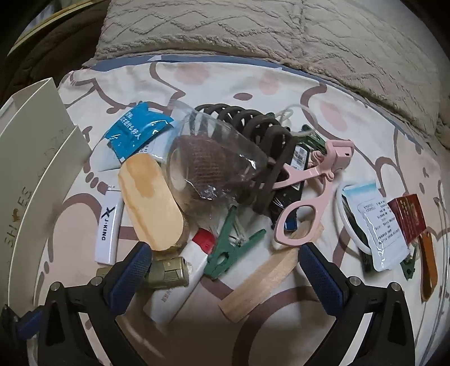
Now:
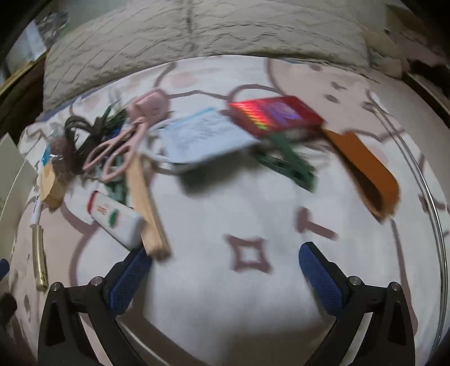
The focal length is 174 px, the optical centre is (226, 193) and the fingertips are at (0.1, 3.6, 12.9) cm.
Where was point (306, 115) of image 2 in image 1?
[421, 220]
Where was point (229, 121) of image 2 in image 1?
[396, 220]
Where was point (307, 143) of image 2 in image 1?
[412, 242]
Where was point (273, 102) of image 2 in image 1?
[411, 202]
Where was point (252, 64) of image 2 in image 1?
[385, 128]
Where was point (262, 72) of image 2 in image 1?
[392, 144]
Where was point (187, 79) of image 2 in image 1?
[336, 117]
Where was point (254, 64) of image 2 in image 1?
[386, 128]
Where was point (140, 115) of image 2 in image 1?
[330, 166]
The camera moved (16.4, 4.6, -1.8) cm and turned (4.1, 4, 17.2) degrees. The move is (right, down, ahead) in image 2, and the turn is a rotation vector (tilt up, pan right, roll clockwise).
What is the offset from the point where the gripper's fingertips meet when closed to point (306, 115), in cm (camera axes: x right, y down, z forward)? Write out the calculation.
Match in image 1: (421, 220)
Lens distortion: too large to triangulate
Depth ≈ 14.5 cm
Right of the camera ≈ 7.8 cm
Down from the camera ≈ -7.7 cm
From the fingertips = (right, down, depth) - fingertips = (7.8, -7.7, 14.5) - (0.1, 3.6, 12.9) = (7.7, -11.3, 1.6) cm
If I closed now, would that point be between the fingertips? no
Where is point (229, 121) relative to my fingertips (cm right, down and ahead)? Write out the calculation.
Match in image 1: (396, 220)
Lens distortion: too large to triangulate
Depth ≈ 14.0 cm
Right of the camera ≈ 0.3 cm
Down from the camera ≈ -6.2 cm
From the fingertips = (right, down, depth) - fingertips = (0.3, -6.2, 14.0) - (0.1, 3.6, 12.9) = (0.2, -9.8, 1.1) cm
If I closed now, would that point be between the fingertips? no
